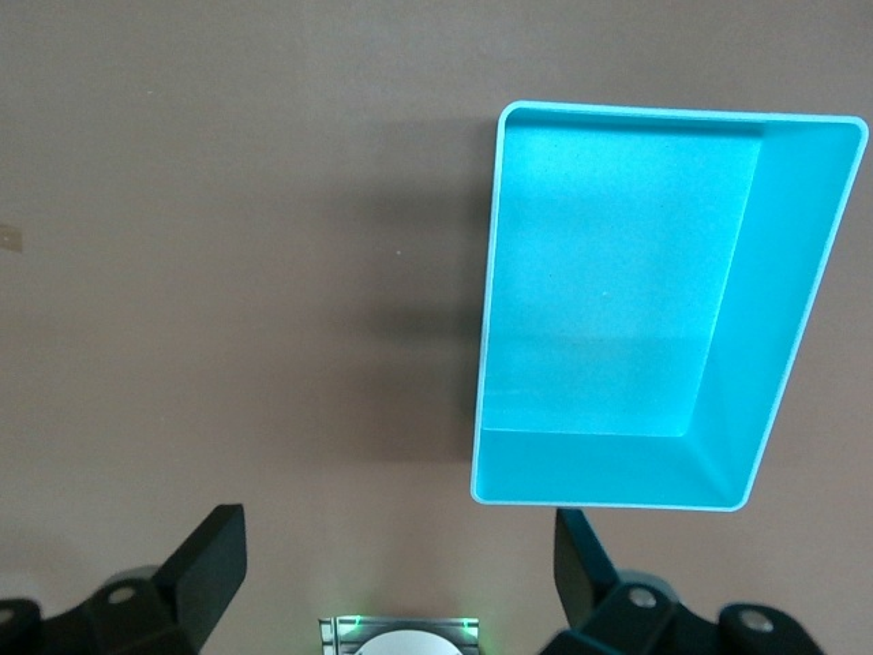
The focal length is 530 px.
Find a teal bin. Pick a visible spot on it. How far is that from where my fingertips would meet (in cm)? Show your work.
Where the fingertips would meet: at (405, 521), depth ≈ 16.4 cm
Teal bin: at (791, 273), depth ≈ 39.8 cm
Ahead = object depth − fingertip depth = 39.8 − 16.4 = 23.4 cm
Right of the fingertips ≈ 27.9 cm
Down from the fingertips ≈ -10.2 cm
Straight-line distance = √(ahead² + right² + down²) = √(23.4² + 27.9² + (-10.2)²) = 37.8 cm
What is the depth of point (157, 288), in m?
0.48
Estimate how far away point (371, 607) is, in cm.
64.1
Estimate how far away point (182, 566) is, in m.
0.12
